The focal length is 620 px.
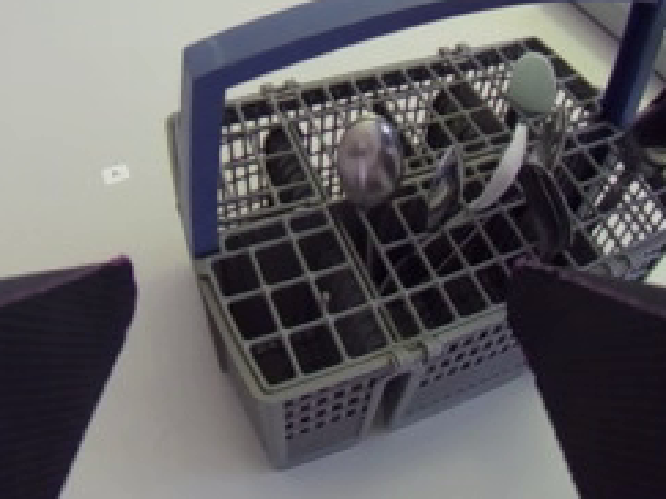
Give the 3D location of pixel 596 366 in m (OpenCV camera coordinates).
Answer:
(0.037, 0.018, 0.082)

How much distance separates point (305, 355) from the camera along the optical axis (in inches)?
8.99

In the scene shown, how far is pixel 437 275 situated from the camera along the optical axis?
0.795 ft

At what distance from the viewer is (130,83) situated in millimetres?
462

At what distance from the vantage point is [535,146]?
0.28 meters

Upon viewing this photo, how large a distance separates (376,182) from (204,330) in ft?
0.52

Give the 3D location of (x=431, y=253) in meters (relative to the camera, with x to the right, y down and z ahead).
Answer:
(0.041, 0.002, 0.260)

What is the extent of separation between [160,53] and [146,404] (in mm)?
301

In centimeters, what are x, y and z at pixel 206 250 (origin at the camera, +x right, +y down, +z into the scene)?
(-4.8, 0.1, 23.7)

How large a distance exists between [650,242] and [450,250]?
0.317ft

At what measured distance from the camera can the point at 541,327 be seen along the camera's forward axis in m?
0.10

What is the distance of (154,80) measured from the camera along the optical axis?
466 mm

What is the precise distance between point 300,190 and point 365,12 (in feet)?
0.33

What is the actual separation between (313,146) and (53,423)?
0.759 feet

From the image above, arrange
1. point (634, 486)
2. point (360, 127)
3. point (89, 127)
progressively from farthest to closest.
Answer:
point (89, 127), point (360, 127), point (634, 486)

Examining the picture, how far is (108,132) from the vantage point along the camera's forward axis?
43.1 cm

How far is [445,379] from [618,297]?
215 mm

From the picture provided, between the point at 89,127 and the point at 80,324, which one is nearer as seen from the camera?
the point at 80,324

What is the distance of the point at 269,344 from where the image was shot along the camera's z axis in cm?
22.5

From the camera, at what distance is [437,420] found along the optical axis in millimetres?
328

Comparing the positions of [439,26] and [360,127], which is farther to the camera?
[439,26]

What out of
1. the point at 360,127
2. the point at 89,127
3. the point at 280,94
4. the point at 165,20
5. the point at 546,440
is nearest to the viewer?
the point at 360,127

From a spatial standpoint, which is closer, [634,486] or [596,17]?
[634,486]
